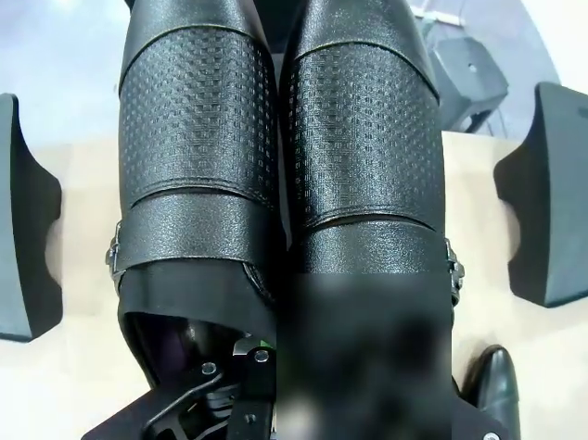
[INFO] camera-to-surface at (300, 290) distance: 4 inches
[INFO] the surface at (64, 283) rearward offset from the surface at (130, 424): 9 inches
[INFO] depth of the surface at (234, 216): 4 inches
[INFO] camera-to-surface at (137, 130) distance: 4 inches
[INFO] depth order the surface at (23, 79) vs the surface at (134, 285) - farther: the surface at (23, 79)
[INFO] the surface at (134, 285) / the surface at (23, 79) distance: 76 inches
